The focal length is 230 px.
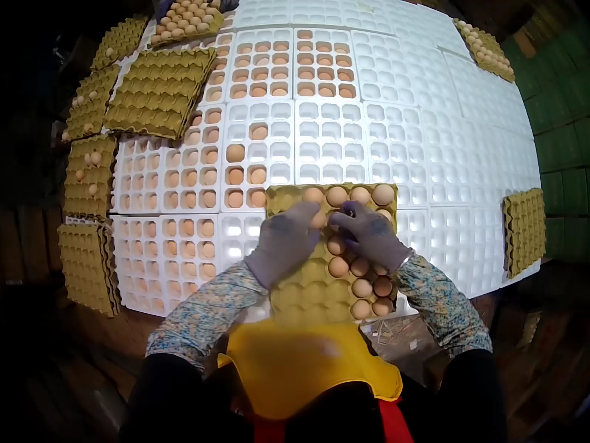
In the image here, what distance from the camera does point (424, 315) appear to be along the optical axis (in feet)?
1.040

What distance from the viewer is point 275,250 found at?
0.348m

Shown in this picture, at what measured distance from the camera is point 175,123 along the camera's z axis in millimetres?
483

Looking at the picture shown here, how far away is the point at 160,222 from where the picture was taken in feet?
1.788

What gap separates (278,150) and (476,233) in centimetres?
66.2

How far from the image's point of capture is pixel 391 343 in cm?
134.3

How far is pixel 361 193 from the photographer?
450mm

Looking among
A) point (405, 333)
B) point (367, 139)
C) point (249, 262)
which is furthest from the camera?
point (405, 333)

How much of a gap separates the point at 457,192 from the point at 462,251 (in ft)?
0.592

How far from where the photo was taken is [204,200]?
56.8 cm

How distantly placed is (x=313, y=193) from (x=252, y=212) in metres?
0.167

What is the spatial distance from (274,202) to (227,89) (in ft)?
1.196

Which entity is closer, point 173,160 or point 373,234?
point 373,234

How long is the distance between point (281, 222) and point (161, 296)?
0.470 meters

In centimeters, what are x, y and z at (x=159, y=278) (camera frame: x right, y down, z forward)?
(-38.8, 16.4, 55.3)

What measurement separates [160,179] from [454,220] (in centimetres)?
84.9

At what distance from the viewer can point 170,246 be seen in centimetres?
56.6

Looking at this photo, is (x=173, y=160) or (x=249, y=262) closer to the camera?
(x=249, y=262)

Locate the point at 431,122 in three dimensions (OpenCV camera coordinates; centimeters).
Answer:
(40.6, -29.3, 53.8)

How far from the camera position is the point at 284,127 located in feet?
1.917

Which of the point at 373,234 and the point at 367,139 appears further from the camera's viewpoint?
the point at 367,139

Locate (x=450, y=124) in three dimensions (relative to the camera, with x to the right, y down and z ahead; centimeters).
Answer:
(48.6, -30.3, 54.1)

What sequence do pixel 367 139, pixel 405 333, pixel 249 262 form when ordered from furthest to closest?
pixel 405 333
pixel 367 139
pixel 249 262
